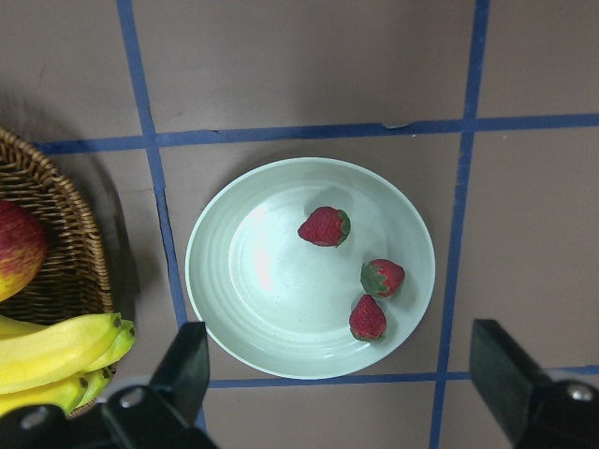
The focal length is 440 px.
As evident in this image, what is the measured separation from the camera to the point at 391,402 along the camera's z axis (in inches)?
16.91

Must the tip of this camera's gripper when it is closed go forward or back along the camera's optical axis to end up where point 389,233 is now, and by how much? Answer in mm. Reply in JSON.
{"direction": "forward", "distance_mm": 188}

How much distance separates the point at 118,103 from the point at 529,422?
0.32m

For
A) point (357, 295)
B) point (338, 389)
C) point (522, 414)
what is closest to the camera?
point (522, 414)

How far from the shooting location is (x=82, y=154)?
333 millimetres

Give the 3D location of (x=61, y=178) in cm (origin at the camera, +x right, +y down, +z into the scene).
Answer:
(-16.9, -3.1, 30.0)

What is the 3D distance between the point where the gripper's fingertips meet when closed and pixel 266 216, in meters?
0.19

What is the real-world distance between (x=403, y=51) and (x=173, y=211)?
0.21 meters

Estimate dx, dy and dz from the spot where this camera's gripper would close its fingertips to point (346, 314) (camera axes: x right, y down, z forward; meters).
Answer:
(0.023, 0.041, 0.222)

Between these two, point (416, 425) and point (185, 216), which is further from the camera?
point (416, 425)

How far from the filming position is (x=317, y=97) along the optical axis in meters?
0.32

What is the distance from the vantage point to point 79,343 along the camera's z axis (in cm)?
28.7

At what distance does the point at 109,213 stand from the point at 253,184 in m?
0.12

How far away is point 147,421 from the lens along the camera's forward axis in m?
0.09

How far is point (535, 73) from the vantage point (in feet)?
1.01

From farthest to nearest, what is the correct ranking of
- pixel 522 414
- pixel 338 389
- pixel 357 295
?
1. pixel 338 389
2. pixel 357 295
3. pixel 522 414

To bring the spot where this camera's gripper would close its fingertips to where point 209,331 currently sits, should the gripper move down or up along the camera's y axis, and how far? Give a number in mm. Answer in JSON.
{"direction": "down", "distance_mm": 51}

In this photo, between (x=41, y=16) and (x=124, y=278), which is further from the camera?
(x=124, y=278)

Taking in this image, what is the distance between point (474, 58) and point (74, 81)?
28.4 cm

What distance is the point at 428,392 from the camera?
42.5 centimetres

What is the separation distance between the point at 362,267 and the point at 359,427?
19.1 cm

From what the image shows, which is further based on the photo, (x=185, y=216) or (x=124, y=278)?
(x=124, y=278)

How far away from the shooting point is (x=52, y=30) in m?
0.30

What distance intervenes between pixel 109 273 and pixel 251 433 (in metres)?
0.22

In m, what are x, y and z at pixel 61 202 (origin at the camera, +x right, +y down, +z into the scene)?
(-0.187, -0.016, 0.333)

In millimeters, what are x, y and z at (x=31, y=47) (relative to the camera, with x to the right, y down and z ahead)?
(-192, -123, 304)

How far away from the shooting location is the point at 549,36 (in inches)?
11.78
